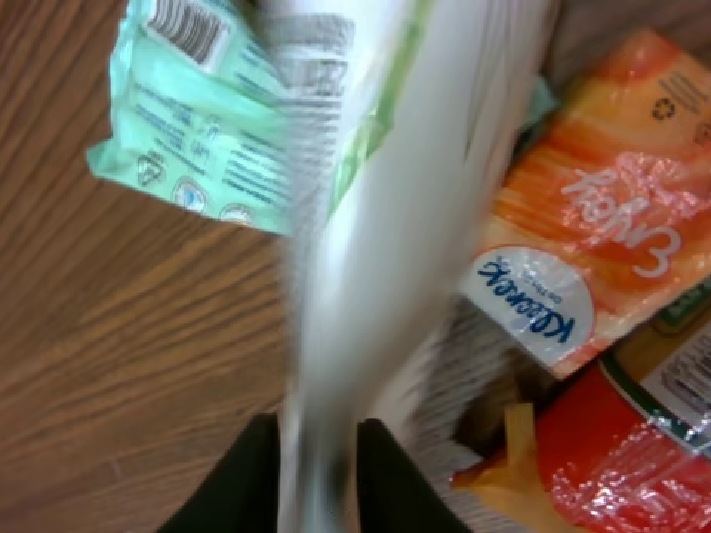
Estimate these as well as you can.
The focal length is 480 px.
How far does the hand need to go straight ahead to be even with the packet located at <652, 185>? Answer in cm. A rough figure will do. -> Approximately 4 centimeters.
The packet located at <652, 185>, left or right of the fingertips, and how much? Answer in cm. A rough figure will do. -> 8 centimeters to the right to line up with the packet located at <652, 185>.
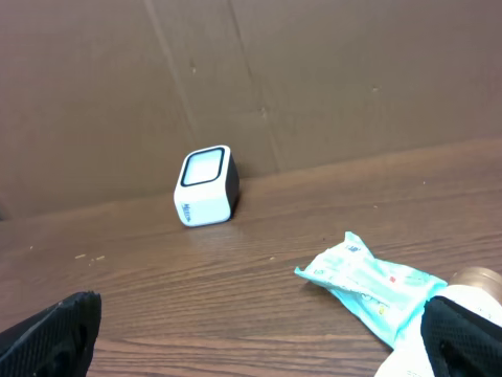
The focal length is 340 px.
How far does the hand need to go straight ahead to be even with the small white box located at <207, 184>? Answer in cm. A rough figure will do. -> Approximately 41 centimeters.
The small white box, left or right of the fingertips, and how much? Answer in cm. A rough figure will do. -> 9 centimeters to the left to line up with the small white box.
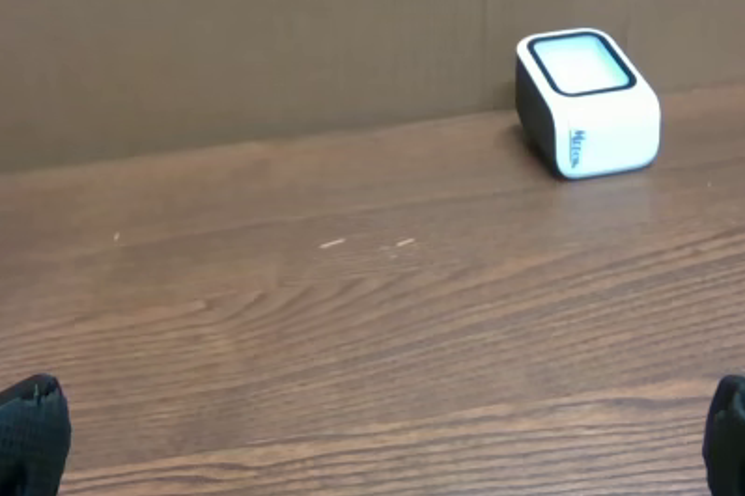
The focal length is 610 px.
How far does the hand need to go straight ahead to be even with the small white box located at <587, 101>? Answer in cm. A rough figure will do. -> Approximately 39 centimeters.
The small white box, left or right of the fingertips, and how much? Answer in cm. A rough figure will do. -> 17 centimeters to the right to line up with the small white box.
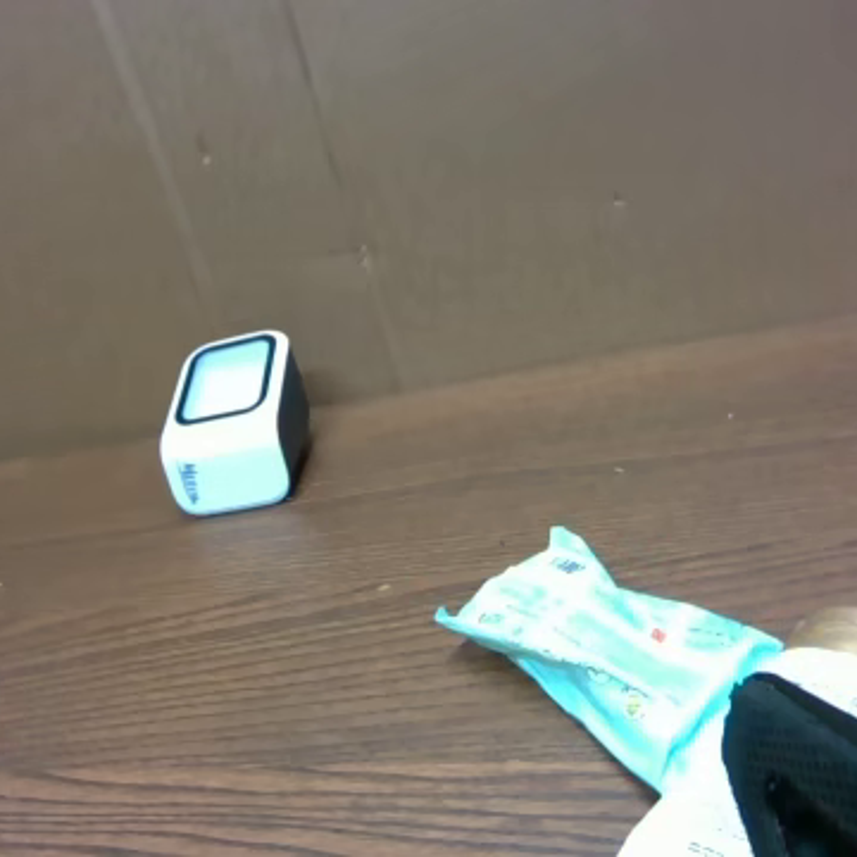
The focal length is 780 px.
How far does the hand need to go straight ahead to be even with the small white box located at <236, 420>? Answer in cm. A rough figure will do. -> Approximately 41 centimeters.
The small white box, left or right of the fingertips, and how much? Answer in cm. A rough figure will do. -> 9 centimeters to the left to line up with the small white box.
